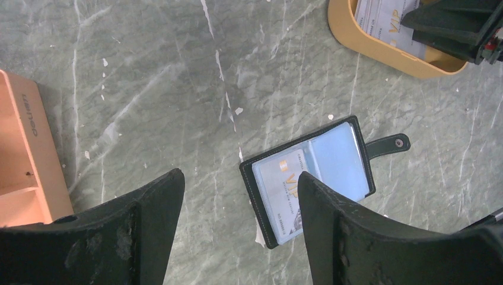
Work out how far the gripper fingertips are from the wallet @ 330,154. It's 173 mm.
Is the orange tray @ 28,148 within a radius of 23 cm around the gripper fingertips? Yep
